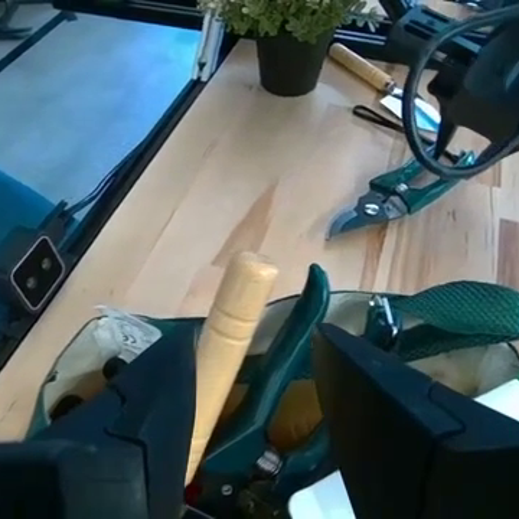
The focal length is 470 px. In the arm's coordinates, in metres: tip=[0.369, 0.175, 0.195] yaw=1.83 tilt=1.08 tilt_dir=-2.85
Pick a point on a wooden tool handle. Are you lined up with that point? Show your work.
Wooden tool handle: at (248, 278)
Spot straight below the gripper: (262, 466)
Offset right in the picture ~ -0.002 m
Offset up in the picture ~ 0.035 m
Picture right, in the arm's axes = (cos(yaw), sin(yaw)) = (cos(1.83), sin(1.83)) = (-0.256, 0.967)
Picture up, in the arm's axes = (-sin(yaw), cos(yaw)) = (-0.967, -0.256)
Move = offset right * picture right + offset up * picture up = -0.002 * (-0.256, 0.967) + 0.035 * (-0.967, -0.256) = (-0.033, -0.011) m
New position = tip + move = (0.369, 0.175) + (-0.033, -0.011) = (0.336, 0.164) m
Distance to move = sqrt((-0.033)**2 + (-0.011)**2) = 0.035 m
Lined up (within 0.02 m)? 0.035 >= 0.02, so no
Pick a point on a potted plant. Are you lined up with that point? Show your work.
Potted plant: at (293, 26)
Spot straight below the gripper: (262, 466)
Offset right in the picture ~ 0.047 m
Offset up in the picture ~ 0.353 m
Picture right, in the arm's axes = (cos(yaw), sin(yaw)) = (cos(1.83), sin(1.83)) = (-0.256, 0.967)
Picture up, in the arm's axes = (-sin(yaw), cos(yaw)) = (-0.967, -0.256)
Move = offset right * picture right + offset up * picture up = 0.047 * (-0.256, 0.967) + 0.353 * (-0.967, -0.256) = (-0.353, -0.045) m
New position = tip + move = (0.369, 0.175) + (-0.353, -0.045) = (0.016, 0.130) m
Distance to move = sqrt((-0.353)**2 + (-0.045)**2) = 0.356 m
Lined up (within 0.02 m)? 0.356 >= 0.02, so no
